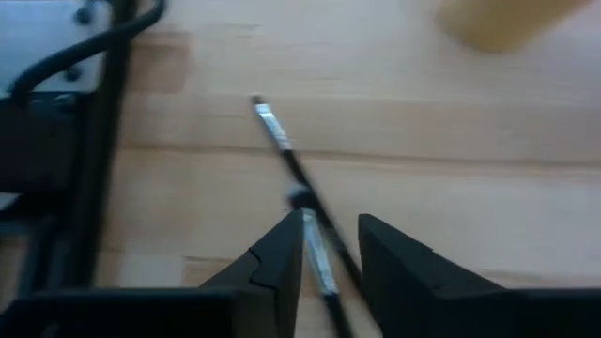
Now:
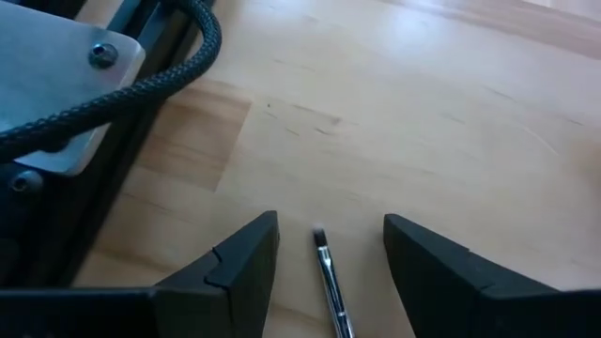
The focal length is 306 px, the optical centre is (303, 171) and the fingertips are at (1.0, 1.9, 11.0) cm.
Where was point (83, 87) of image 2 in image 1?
[74, 35]
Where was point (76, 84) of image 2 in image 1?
[71, 36]
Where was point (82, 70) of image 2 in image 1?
[69, 26]
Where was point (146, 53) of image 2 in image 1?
[113, 11]
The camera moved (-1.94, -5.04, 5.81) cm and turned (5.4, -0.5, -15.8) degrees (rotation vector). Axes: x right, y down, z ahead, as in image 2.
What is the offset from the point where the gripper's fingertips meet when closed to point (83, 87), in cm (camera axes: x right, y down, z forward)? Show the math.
In image 1: (74, 35)
Lens distortion: small
Corrected for the turn = (74, 35) rotated by (-5.4, 0.5, 15.8) degrees = (128, 16)
Disparity in y = 16 − 87 = -71 px
Pixels from centre = 16 − 171 = -155 px
Depth = (focal length × move down − pixels from centre × move ahead) ÷ disparity = (306 × (-5.04) − (-155) × 5.81) ÷ (-71) = (-1542.24 − (-900.55)) ÷ (-71) = -641.69 ÷ (-71) = 9.0 cm
Right of the camera = (x − centre x) × depth ÷ focal length = (83 − 303) × 9.0 ÷ 306 = -6.5 cm
Down from the camera = (y − centre y) × depth ÷ focal length = (87 − 171) × 9.0 ÷ 306 = -2.5 cm
From the fingertips = (right, down, depth) − fingertips = (-6.5, -2.5, 9.0) − (1.0, 1.9, 11.0) = (-7.5, -4.4, -2.0) cm
Would closing now pinch that exact spot? no
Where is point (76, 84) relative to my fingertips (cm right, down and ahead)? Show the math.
In image 1: (71, 36)
Lens distortion: small
Corrected for the turn = (71, 36) rotated by (-5.4, 0.5, 15.8) degrees = (125, 16)
Disparity in y = 16 − 84 = -68 px
Pixels from centre = 16 − 171 = -155 px
Depth = (focal length × move down − pixels from centre × move ahead) ÷ disparity = (306 × (-5.04) − (-155) × 5.81) ÷ (-68) = (-1542.24 − (-900.55)) ÷ (-68) = -641.69 ÷ (-68) = 9.4 cm
Right of the camera = (x − centre x) × depth ÷ focal length = (76 − 303) × 9.4 ÷ 306 = -7.0 cm
Down from the camera = (y − centre y) × depth ÷ focal length = (84 − 171) × 9.4 ÷ 306 = -2.7 cm
From the fingertips = (right, down, depth) − fingertips = (-7.0, -2.7, 9.4) − (1.0, 1.9, 11.0) = (-8.0, -4.6, -1.6) cm
Would closing now pinch that exact spot? no
